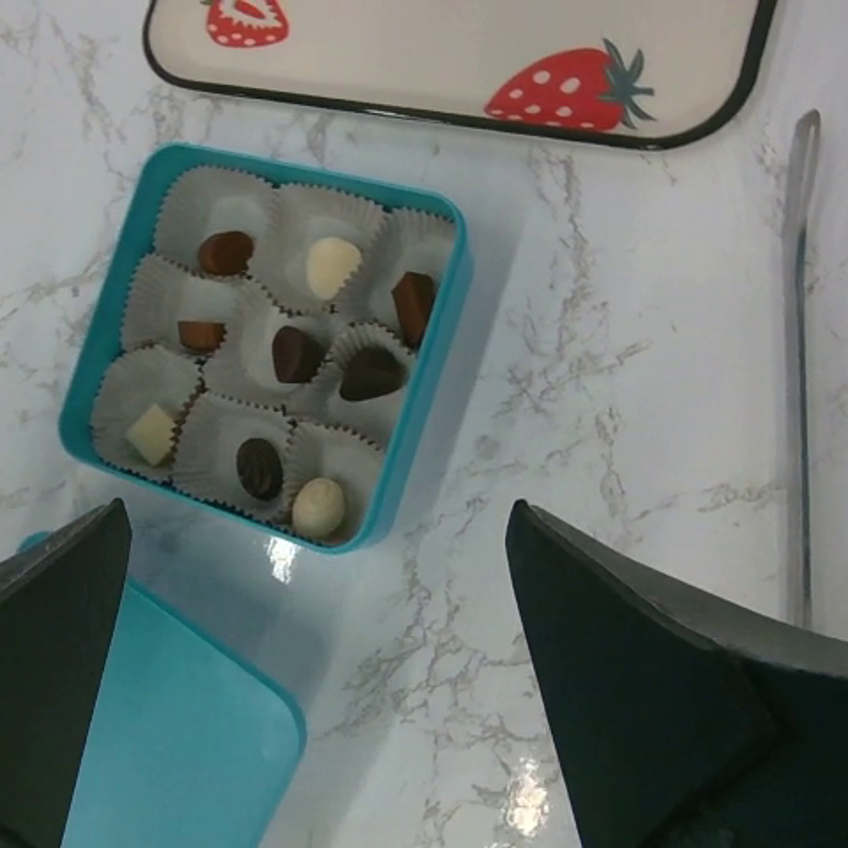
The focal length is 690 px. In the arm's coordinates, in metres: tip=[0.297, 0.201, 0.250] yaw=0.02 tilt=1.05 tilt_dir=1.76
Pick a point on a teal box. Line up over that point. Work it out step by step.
Teal box: at (172, 159)
Going straight down, the gripper lands at: (441, 530)
Error right in the picture ≈ -0.137 m
Error up in the picture ≈ 0.206 m
Picture right, in the arm's axes = (cos(yaw), sin(yaw)) = (cos(0.02), sin(0.02)) = (1.000, 0.020)
Picture up, in the arm's axes = (-sin(yaw), cos(yaw)) = (-0.020, 1.000)
Move = error right × picture right + error up × picture up = -0.137 × (1.000, 0.020) + 0.206 × (-0.020, 1.000) = (-0.141, 0.203) m
Target = tip + move = (0.297, 0.201) + (-0.141, 0.203) = (0.156, 0.404) m
Length of the move = √((-0.141)² + 0.203²) = 0.247 m
Lined up already (within 0.02 m)? 0.247 ≥ 0.02, so no
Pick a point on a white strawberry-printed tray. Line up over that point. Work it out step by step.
White strawberry-printed tray: at (612, 71)
Going straight down, the gripper lands at: (441, 530)
Error right in the picture ≈ 0.101 m
Error up in the picture ≈ 0.243 m
Picture right, in the arm's axes = (cos(yaw), sin(yaw)) = (cos(0.02), sin(0.02)) = (1.000, 0.020)
Picture up, in the arm's axes = (-sin(yaw), cos(yaw)) = (-0.020, 1.000)
Move = error right × picture right + error up × picture up = 0.101 × (1.000, 0.020) + 0.243 × (-0.020, 1.000) = (0.096, 0.245) m
Target = tip + move = (0.297, 0.201) + (0.096, 0.245) = (0.393, 0.446) m
Length of the move = √(0.096² + 0.245²) = 0.263 m
Lined up already (within 0.02 m)? 0.263 ≥ 0.02, so no
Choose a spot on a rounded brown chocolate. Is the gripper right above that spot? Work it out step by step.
Rounded brown chocolate: at (258, 460)
Going straight down, the gripper lands at: (441, 530)
Error right in the picture ≈ -0.099 m
Error up in the picture ≈ 0.039 m
Picture right, in the arm's axes = (cos(yaw), sin(yaw)) = (cos(0.02), sin(0.02)) = (1.000, 0.020)
Picture up, in the arm's axes = (-sin(yaw), cos(yaw)) = (-0.020, 1.000)
Move = error right × picture right + error up × picture up = -0.099 × (1.000, 0.020) + 0.039 × (-0.020, 1.000) = (-0.100, 0.037) m
Target = tip + move = (0.297, 0.201) + (-0.100, 0.037) = (0.197, 0.238) m
Length of the move = √((-0.100)² + 0.037²) = 0.107 m
Lined up (within 0.02 m)? 0.107 ≥ 0.02, so no
